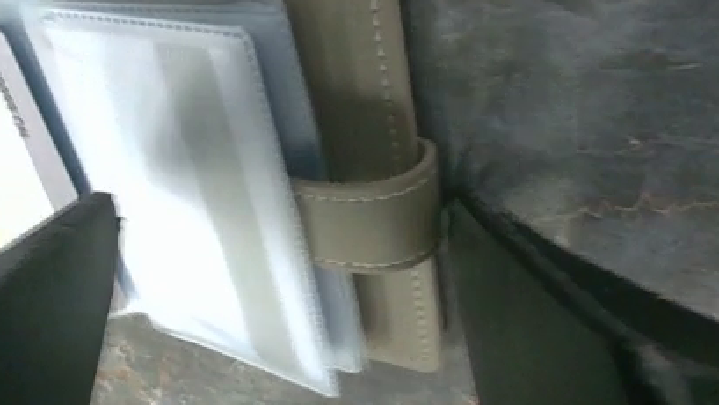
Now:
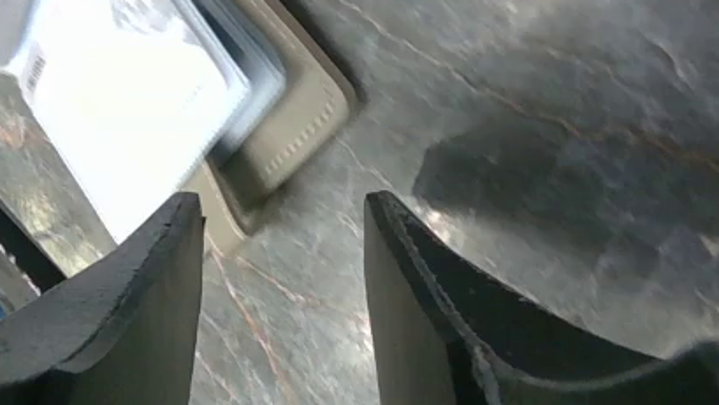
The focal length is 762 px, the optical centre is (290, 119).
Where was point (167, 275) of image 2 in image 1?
on the gripper
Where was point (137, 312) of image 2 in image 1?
on the gripper
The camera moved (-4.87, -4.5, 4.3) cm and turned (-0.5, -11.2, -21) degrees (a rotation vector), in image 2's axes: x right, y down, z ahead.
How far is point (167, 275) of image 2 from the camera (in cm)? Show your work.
Same point in image 1: it moves with the camera, so can't triangulate
Depth ≈ 10.1 cm
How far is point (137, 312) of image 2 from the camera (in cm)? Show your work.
Same point in image 1: it moves with the camera, so can't triangulate
Depth ≈ 8.6 cm
